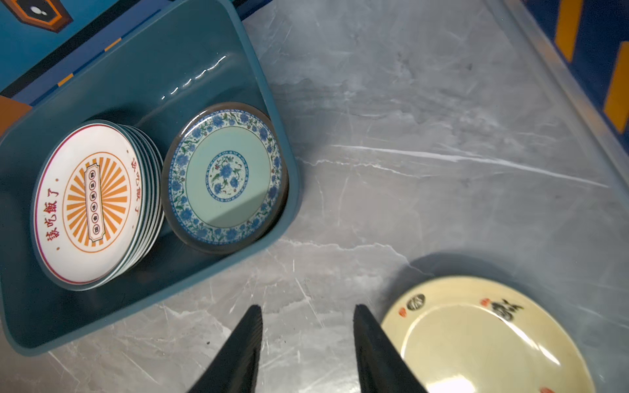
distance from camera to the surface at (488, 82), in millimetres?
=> It's roughly 211 millimetres from the lens.
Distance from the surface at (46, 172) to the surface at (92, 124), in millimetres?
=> My estimate is 92 millimetres.
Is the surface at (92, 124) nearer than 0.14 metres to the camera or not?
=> no
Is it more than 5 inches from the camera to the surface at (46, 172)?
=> yes
